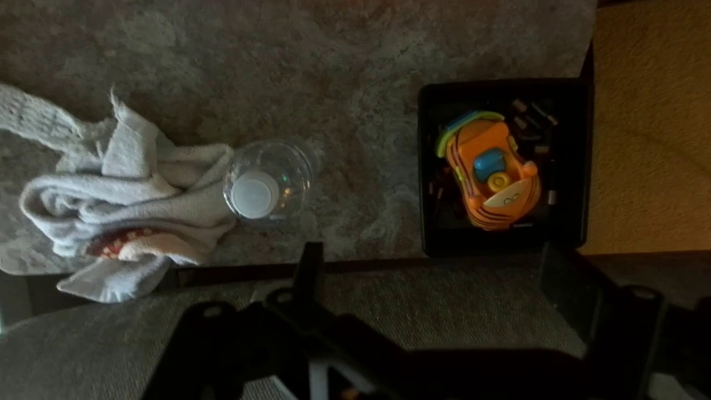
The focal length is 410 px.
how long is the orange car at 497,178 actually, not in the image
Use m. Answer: It's about 0.115 m long.
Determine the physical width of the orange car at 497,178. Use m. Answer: That'd be about 0.061 m.
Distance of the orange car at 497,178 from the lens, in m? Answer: The camera is 0.389 m from the orange car at 497,178.
